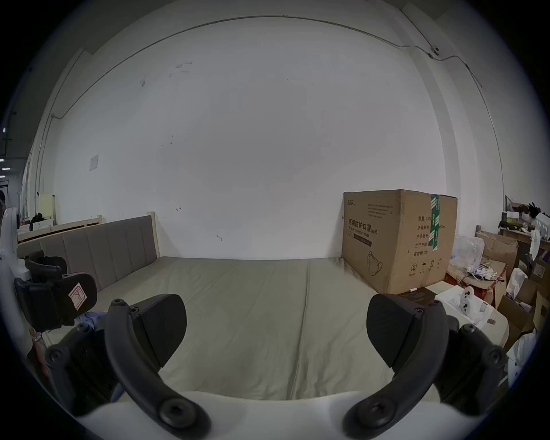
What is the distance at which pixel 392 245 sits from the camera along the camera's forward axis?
59.4 cm

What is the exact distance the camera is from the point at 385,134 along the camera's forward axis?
1046 mm

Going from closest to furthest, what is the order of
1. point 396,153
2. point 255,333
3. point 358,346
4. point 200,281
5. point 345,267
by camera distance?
point 358,346
point 255,333
point 200,281
point 345,267
point 396,153

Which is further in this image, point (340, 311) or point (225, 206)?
point (225, 206)

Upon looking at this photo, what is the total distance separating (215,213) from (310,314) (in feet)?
2.962

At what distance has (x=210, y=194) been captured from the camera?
1108mm

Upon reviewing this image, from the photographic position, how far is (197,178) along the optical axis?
3.574 feet

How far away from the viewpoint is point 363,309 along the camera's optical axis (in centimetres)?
53.6

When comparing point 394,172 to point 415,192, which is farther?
point 394,172

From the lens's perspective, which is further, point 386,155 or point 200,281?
point 386,155

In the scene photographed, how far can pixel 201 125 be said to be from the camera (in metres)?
1.033

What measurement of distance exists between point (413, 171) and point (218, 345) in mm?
1806

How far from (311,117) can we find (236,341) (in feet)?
4.470

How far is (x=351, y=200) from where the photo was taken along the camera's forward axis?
1.025m

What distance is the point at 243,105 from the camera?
101.9 centimetres

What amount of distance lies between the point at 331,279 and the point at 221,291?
1.895 feet

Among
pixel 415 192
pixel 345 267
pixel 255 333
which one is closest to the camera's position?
pixel 255 333

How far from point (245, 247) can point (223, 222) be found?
0.243m

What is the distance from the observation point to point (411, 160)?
3.537 feet

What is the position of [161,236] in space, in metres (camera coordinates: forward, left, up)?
(1.140, 0.948, -0.132)

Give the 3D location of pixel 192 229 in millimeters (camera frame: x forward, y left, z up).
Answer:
(1138, 627, -66)

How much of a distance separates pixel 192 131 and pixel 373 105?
1.516 meters

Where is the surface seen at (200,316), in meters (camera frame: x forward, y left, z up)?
(0.517, 0.288, -0.369)
